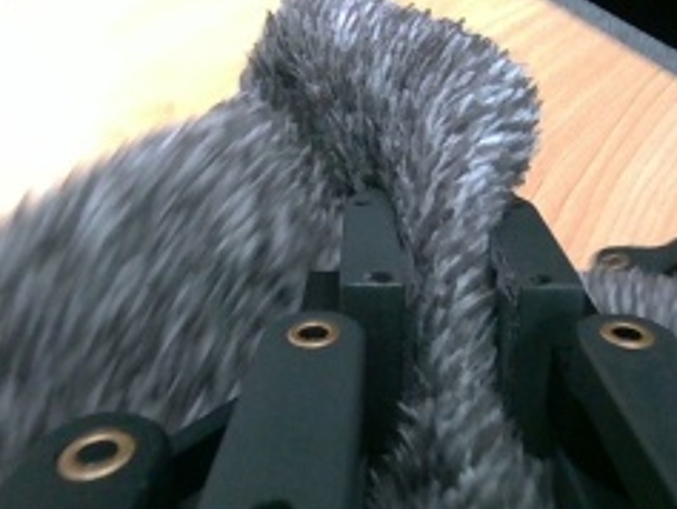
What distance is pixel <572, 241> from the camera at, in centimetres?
26.3
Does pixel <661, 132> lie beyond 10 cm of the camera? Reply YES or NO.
YES
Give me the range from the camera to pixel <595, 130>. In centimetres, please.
30.6
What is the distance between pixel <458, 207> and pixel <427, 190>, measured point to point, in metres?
0.006
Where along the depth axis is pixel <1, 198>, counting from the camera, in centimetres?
25.3
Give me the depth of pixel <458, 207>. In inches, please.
3.8
